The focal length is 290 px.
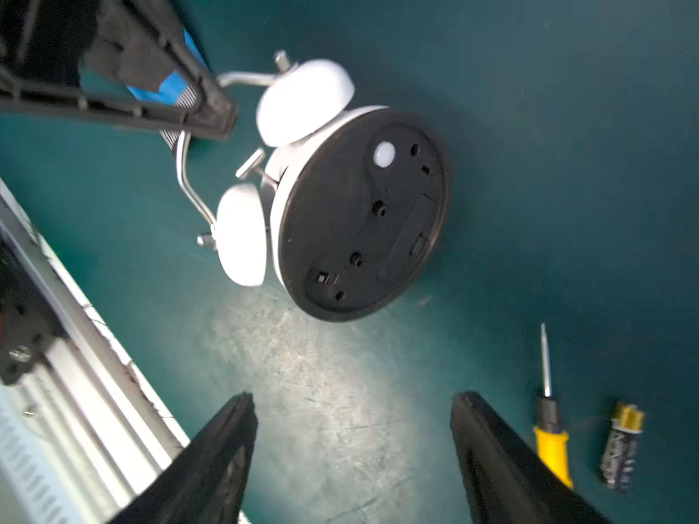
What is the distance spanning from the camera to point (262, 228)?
15.0 cm

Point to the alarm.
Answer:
[360, 217]

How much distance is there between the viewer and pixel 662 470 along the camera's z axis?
200 mm

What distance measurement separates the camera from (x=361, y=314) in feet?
0.61

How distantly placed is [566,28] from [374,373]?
1.012 feet

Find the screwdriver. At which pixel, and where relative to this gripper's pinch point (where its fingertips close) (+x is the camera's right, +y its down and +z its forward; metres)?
(551,449), offset (0.134, 0.069, 0.103)

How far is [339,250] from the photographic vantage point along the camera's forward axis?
0.16 meters

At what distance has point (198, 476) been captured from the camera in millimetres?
71

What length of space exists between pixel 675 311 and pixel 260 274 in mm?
279

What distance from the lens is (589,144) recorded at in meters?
0.23

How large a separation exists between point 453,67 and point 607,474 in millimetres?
305

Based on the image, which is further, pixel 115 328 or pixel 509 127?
pixel 115 328

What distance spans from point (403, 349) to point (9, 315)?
0.39 m

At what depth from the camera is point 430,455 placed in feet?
0.73

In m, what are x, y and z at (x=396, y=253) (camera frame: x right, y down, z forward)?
(0.029, -0.005, 0.183)

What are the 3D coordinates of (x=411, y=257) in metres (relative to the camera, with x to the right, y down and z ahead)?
(0.040, -0.003, 0.189)

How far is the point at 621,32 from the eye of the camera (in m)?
0.23

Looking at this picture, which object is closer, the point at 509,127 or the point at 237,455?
the point at 237,455

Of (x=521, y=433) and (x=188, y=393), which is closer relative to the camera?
(x=521, y=433)
